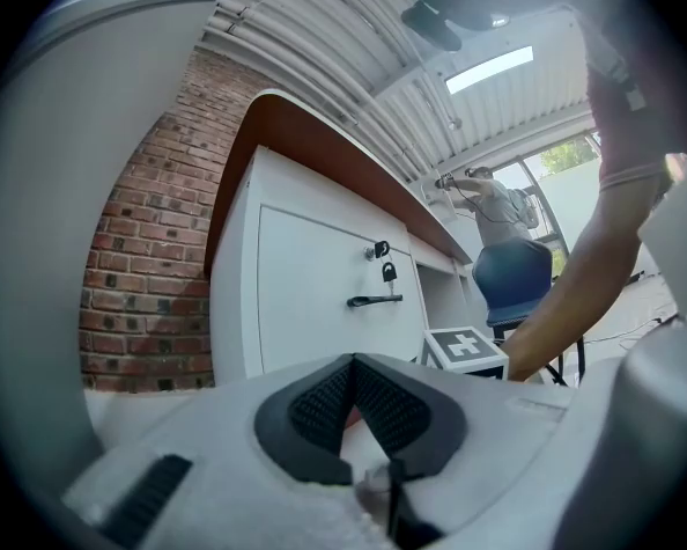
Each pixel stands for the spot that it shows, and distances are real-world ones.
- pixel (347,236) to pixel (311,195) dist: 6.7 centimetres
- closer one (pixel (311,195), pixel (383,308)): pixel (311,195)
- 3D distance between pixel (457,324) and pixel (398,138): 221.3 centimetres
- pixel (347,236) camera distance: 21.6 centimetres
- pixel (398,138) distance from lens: 177.5 centimetres
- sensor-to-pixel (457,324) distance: 68.7 centimetres
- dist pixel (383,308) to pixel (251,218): 19.0 centimetres
